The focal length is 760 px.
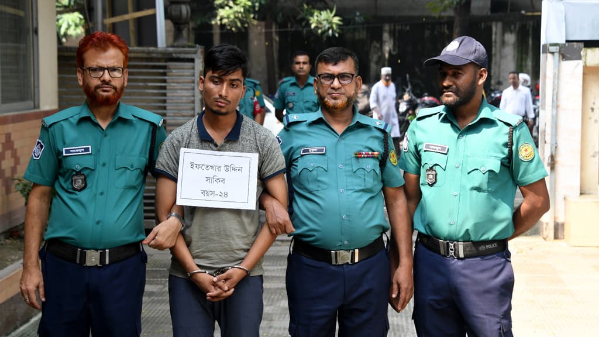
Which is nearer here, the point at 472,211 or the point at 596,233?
the point at 472,211

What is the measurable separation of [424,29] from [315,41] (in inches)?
112

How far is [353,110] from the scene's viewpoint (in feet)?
12.7

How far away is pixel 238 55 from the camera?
11.3 ft

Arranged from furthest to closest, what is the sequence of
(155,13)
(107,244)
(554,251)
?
(155,13) → (554,251) → (107,244)

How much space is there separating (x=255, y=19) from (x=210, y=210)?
15.9 meters

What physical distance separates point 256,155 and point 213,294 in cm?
64

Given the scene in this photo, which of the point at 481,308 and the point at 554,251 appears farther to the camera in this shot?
the point at 554,251

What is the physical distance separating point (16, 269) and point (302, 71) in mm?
4876

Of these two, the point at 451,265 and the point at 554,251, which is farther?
the point at 554,251

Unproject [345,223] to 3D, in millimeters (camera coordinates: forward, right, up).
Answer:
(3678, 222, -264)

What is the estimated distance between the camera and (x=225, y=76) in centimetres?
338

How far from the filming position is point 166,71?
823 centimetres

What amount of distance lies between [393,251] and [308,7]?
1543 cm

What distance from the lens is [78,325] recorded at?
11.7ft

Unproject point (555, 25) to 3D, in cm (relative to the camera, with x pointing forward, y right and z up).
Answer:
(811, 273, 152)

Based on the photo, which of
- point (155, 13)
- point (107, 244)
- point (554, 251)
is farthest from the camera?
point (155, 13)

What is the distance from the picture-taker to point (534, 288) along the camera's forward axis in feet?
21.5

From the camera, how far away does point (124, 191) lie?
3.61m

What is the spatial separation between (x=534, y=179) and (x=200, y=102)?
5425mm

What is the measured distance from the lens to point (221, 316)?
11.3ft

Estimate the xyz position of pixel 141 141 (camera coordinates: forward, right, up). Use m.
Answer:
(3.69, -0.77, 0.13)

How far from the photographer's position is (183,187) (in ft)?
11.1
